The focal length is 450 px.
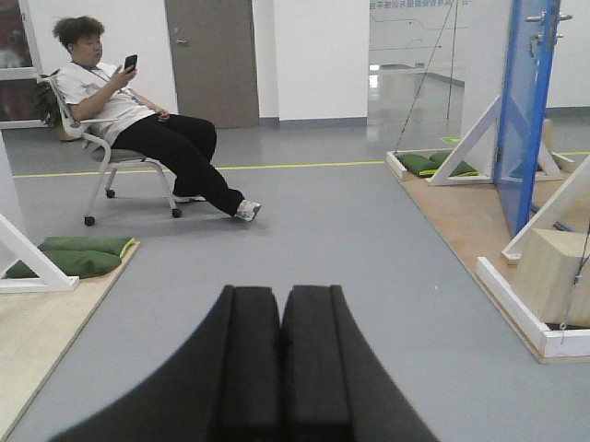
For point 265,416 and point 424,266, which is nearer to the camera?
point 265,416

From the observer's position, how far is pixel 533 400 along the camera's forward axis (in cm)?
126.3

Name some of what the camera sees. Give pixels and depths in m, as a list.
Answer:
- blue door (524, 110): 2.076 m

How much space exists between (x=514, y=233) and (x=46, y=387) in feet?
6.394

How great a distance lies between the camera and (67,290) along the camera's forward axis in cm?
190.9

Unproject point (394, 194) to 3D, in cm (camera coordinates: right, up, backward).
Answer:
(69.9, 3.7, -288.6)

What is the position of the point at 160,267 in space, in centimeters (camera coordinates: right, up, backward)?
(-56.6, -30.9, -211.1)

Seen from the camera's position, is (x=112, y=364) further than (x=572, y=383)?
Yes

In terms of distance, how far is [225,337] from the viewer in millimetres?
97

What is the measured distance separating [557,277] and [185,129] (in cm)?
195.4

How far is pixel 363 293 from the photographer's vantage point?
182.4 cm

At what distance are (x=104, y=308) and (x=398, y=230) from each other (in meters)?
1.446

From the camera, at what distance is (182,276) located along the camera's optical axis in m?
2.013

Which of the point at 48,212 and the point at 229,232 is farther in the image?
the point at 48,212

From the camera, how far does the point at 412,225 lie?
242.9cm

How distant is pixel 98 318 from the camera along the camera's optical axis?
1.739 meters

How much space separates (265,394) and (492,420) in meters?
1.363

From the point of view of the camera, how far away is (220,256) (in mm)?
2186
